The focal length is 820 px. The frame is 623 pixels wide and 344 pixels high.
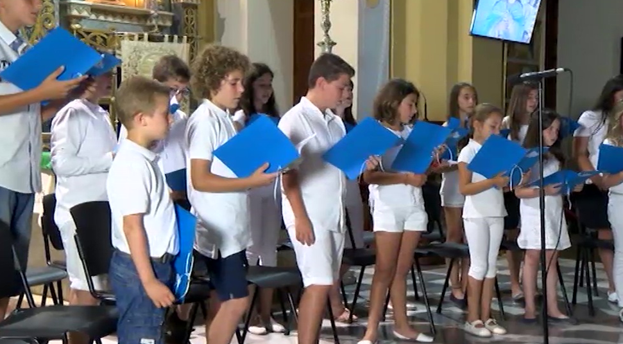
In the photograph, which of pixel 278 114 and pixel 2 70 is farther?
pixel 278 114

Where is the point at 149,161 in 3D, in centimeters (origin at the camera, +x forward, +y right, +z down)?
(236, -47, -3)

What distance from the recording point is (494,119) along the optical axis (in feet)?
12.8

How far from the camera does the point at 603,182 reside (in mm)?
3238

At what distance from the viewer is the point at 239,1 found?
26.7 feet

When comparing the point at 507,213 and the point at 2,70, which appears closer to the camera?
the point at 2,70

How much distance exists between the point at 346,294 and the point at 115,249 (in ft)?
8.56

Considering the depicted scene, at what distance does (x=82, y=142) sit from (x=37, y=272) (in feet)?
1.59

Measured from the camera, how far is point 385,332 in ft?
12.7

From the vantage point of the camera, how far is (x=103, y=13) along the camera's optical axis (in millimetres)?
7923

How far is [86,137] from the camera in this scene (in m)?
2.94

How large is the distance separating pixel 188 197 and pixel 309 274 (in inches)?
19.6

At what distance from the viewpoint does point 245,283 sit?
271cm

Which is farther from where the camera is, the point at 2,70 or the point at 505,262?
the point at 505,262

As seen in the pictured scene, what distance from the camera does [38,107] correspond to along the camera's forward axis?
220 centimetres

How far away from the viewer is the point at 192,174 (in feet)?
8.70

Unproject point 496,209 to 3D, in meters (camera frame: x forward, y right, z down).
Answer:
(3.83, 0.86, 0.17)

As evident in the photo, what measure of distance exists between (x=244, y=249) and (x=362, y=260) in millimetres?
1158

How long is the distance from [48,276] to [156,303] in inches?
29.4

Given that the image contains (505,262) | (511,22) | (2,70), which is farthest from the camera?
(511,22)

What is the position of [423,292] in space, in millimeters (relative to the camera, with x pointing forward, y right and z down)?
(3885, 530, 570)

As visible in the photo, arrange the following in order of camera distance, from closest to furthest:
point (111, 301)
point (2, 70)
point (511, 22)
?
point (2, 70)
point (111, 301)
point (511, 22)

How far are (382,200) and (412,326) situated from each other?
2.90ft
